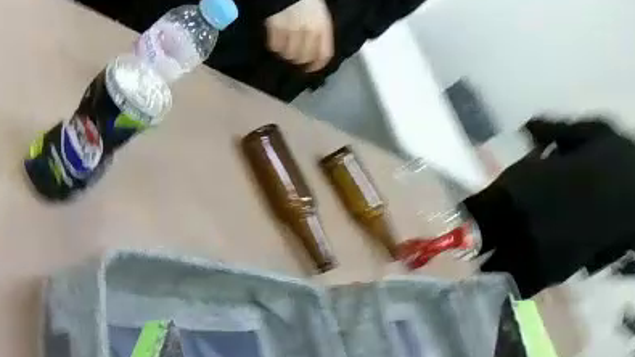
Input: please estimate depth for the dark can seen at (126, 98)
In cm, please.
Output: 39.3 centimeters
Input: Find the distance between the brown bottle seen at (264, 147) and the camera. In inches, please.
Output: 27.5 inches
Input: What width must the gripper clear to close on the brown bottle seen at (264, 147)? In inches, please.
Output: 2.0 inches
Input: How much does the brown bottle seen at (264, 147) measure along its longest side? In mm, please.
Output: 191 millimeters
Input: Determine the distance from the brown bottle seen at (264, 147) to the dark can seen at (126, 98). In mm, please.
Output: 325 millimeters
